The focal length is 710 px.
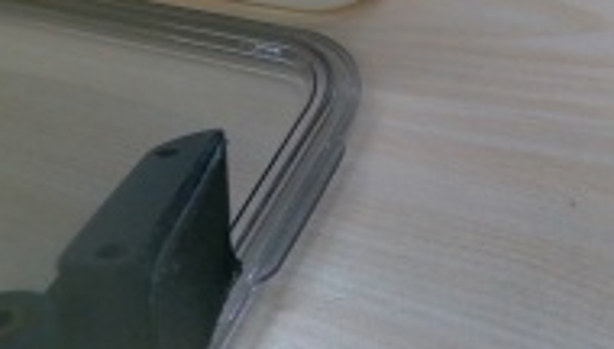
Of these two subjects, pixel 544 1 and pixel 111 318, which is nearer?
pixel 111 318

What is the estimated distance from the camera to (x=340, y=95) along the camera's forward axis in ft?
0.655

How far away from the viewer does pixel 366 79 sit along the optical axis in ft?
0.666

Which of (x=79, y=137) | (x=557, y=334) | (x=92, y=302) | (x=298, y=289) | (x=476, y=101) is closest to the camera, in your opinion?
(x=92, y=302)

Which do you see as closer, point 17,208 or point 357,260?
point 357,260

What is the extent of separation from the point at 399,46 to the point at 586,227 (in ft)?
0.264

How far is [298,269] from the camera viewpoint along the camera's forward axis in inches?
6.67

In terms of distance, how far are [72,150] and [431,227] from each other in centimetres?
10.9

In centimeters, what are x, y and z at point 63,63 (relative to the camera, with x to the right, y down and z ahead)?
(-8.0, -3.7, 23.8)

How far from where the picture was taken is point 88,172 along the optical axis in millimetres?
205

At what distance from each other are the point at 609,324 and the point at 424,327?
38mm

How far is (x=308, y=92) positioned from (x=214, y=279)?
117 millimetres

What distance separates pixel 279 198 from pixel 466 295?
0.055m

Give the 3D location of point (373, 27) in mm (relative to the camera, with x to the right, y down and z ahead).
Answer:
(21, -46, 216)

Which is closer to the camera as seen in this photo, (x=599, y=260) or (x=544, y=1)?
(x=599, y=260)

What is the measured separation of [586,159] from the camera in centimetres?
16.8

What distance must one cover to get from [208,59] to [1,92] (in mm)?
71

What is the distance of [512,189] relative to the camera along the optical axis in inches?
6.62

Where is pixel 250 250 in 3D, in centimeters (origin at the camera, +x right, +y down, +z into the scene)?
(-1.3, 1.8, 17.5)

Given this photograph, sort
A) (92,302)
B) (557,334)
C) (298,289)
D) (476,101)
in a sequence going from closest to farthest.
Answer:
(92,302) < (557,334) < (298,289) < (476,101)

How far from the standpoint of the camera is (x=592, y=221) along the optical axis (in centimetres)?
15.8

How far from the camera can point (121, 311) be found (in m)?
0.070

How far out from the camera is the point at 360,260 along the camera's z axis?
16.7cm
